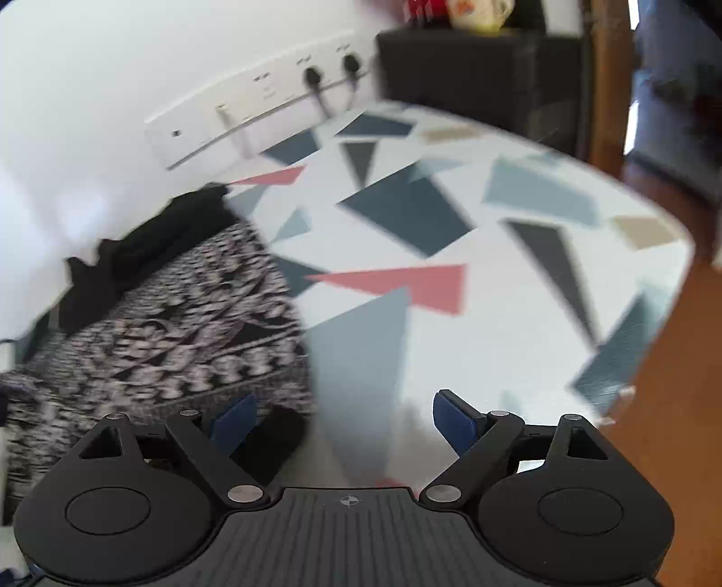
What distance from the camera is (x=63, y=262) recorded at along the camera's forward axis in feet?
1.530

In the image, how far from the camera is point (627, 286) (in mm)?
212

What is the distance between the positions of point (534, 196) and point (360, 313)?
0.757ft

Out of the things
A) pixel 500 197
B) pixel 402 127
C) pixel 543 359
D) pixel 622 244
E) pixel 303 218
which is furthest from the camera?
pixel 402 127

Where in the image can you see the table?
(406, 280)

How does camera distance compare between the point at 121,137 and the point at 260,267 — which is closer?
the point at 260,267

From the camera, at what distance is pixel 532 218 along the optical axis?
0.288 metres

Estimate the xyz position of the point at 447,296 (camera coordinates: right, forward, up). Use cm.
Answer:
(8.2, 26.0, 1.3)

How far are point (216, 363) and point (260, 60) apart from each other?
0.529m

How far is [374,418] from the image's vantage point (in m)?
0.215

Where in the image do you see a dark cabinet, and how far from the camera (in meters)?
[488, 77], 0.380 meters

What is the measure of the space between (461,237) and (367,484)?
0.225 metres

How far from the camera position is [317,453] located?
21.0 cm

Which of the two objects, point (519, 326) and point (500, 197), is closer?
point (519, 326)

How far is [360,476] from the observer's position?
0.193 meters

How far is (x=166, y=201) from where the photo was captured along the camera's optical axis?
530 millimetres

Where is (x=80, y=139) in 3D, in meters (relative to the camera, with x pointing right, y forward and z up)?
(-0.428, 0.374, 0.284)

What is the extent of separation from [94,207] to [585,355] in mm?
693

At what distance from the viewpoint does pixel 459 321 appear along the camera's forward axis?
24.3 cm
